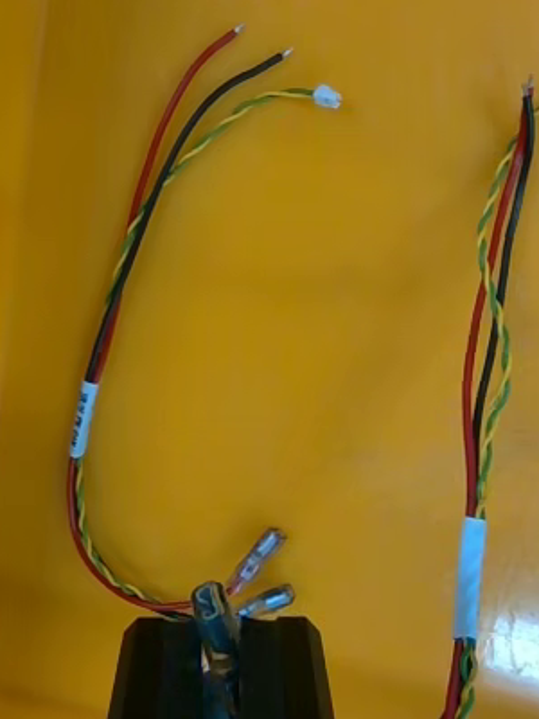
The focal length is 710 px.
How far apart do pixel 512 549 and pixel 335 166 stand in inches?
4.63

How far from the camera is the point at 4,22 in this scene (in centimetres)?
15.3

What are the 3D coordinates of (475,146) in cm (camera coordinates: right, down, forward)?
(5.0, -5.2, 17.2)

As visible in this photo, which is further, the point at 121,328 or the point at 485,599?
the point at 485,599

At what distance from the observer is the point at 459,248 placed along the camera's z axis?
180 mm

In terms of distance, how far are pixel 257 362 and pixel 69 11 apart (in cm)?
10.2

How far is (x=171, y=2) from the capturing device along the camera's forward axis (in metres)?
0.16

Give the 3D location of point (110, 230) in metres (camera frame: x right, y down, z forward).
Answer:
(-0.042, -0.034, 0.183)

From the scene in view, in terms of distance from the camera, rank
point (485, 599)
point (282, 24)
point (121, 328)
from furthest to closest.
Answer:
point (485, 599) > point (121, 328) > point (282, 24)

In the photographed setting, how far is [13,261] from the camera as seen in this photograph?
0.19 meters

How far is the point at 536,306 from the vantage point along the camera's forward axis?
0.18m

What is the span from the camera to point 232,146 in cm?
17.4

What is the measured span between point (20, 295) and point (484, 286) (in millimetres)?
123

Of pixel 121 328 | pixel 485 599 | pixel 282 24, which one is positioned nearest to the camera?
pixel 282 24

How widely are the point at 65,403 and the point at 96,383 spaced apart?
0.51 inches

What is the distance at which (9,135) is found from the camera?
170 millimetres

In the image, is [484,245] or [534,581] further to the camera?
[534,581]

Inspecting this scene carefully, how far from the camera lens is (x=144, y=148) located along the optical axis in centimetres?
17.5

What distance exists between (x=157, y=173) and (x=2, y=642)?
15.7 centimetres

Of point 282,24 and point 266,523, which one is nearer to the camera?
point 282,24

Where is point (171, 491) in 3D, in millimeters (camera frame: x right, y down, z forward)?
(-28, 38, 207)

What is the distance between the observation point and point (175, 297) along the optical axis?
188 mm

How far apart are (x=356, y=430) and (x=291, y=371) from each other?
24 millimetres
